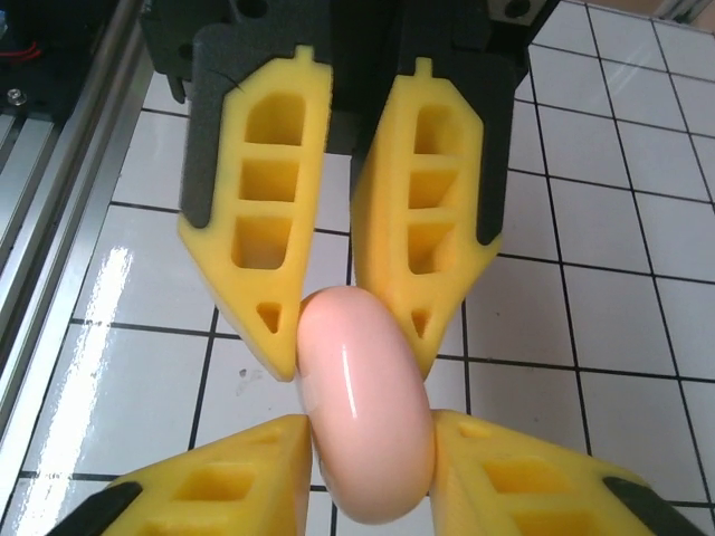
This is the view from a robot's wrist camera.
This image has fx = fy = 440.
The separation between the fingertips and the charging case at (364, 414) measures 2.1 centimetres.
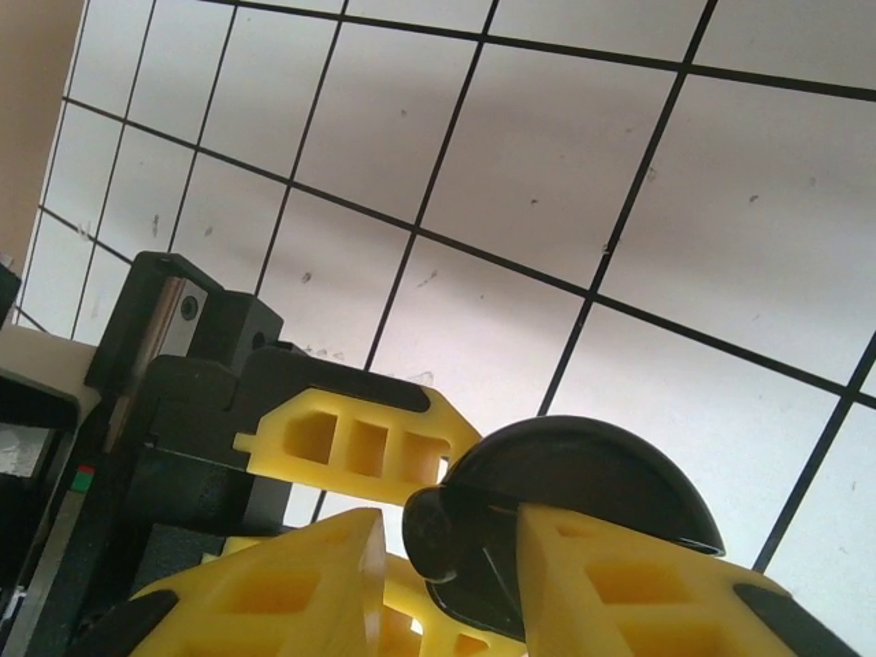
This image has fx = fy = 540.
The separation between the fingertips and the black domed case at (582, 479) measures 2.4 centimetres.
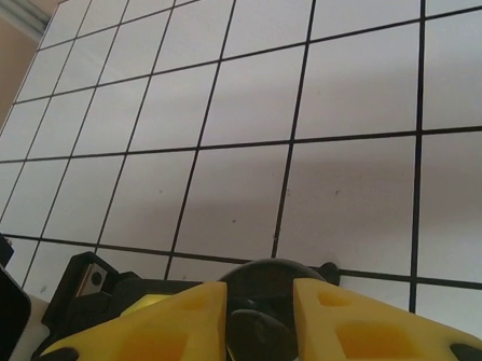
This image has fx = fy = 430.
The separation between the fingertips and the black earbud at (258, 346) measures 1.0 centimetres.
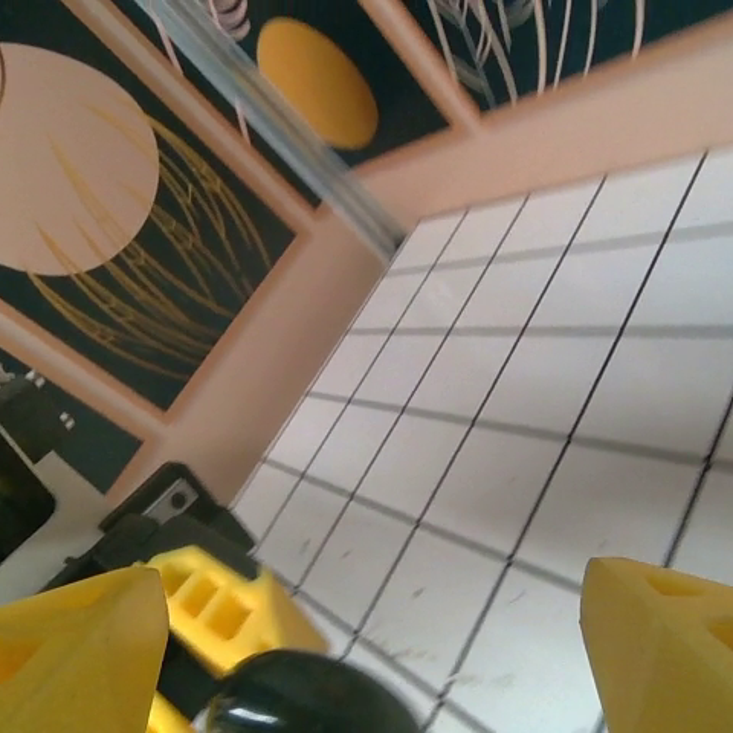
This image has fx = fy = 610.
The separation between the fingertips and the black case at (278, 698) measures 3.9 centimetres.
